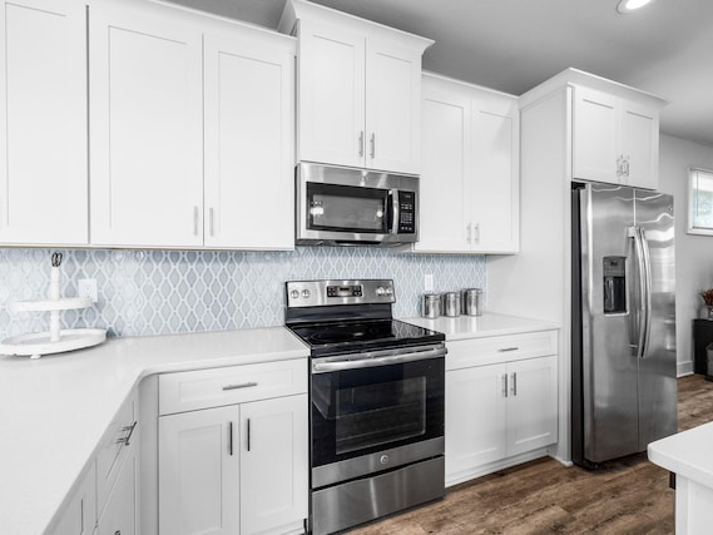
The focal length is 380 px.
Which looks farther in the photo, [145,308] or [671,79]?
[671,79]

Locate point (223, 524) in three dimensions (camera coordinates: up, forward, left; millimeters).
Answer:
(-1106, 1633, 573)

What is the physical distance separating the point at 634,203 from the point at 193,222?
2.70 meters

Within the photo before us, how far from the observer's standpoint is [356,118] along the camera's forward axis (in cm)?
212

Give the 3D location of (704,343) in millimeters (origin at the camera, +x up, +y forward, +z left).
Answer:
(-858, 4305, -3906)

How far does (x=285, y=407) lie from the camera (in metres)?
1.72

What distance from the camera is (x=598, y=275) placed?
2.38 meters

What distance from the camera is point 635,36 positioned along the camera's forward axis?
7.93 ft

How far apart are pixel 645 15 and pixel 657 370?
7.20 ft

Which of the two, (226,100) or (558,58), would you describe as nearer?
(226,100)

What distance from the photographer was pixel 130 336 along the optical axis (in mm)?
2007

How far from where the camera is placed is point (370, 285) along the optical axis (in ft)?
8.26

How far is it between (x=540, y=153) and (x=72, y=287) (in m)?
2.93

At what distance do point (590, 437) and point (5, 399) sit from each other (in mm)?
2862

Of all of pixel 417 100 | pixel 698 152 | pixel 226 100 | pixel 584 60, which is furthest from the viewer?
pixel 698 152

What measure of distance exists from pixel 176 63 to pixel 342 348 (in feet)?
5.11

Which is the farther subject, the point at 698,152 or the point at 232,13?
the point at 698,152

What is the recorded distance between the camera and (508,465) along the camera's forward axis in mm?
2452

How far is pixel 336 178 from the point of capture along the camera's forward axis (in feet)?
6.78

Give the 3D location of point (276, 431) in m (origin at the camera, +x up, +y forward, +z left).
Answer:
(-0.74, 1.71, 0.36)

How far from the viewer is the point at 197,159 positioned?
1.84 m

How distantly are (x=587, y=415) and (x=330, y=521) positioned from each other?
66.4 inches

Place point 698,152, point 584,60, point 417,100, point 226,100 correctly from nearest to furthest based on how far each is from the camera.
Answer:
point 226,100, point 417,100, point 584,60, point 698,152
